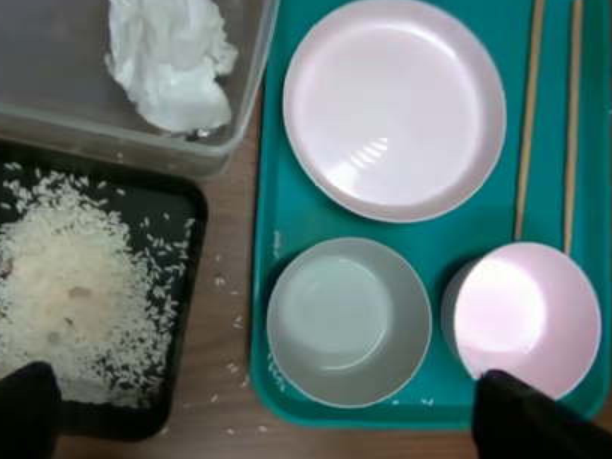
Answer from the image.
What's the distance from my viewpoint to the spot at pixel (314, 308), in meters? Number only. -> 0.381
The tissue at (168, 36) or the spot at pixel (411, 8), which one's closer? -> tissue at (168, 36)
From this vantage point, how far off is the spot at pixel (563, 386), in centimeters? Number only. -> 38.2
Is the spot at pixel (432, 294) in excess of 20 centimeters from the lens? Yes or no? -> Yes
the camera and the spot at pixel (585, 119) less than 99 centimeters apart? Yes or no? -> Yes
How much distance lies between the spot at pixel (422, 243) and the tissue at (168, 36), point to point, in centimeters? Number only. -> 25.5
